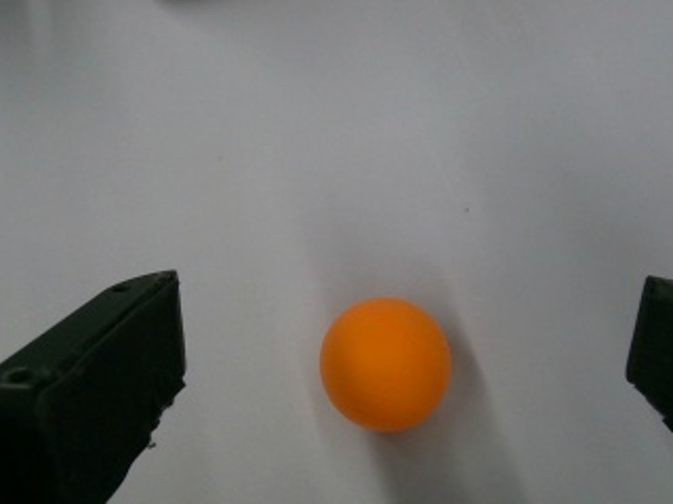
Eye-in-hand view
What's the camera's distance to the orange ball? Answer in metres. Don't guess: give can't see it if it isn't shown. 0.123
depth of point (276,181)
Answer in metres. 0.185
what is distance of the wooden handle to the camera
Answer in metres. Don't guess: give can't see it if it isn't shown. can't see it
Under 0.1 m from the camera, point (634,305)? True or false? False.
